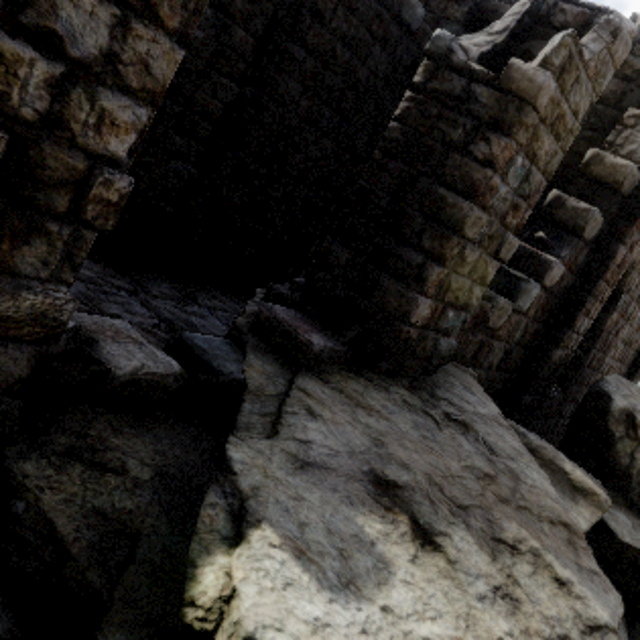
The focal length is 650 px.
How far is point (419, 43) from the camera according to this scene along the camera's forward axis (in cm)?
1257

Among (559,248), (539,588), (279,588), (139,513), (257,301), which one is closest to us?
(279,588)

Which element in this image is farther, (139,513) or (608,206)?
(608,206)

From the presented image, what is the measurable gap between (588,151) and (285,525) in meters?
8.82

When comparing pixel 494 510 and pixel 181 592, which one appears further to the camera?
pixel 494 510

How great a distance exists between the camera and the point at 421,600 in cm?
346

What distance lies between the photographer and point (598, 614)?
4088 millimetres

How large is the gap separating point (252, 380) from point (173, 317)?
3.67 meters

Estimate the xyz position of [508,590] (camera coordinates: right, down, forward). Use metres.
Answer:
(1.24, 1.78, 4.04)

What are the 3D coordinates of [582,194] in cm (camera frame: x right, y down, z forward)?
(422, -201, 1004)

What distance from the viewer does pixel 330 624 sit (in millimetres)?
2865

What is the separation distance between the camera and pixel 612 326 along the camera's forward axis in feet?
47.1

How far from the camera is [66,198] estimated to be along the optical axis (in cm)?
331

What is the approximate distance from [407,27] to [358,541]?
10783 mm

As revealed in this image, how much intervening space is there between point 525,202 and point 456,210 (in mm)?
1143

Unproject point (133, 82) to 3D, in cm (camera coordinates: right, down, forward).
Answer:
(-84, -109, 324)

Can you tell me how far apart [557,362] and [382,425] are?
22.0ft

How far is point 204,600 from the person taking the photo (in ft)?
9.44

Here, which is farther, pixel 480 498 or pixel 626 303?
pixel 626 303

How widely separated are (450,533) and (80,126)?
3148 millimetres

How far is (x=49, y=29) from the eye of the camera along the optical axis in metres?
2.90

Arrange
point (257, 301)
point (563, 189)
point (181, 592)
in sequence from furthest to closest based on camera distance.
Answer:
point (563, 189), point (257, 301), point (181, 592)

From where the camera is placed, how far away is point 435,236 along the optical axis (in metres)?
6.17
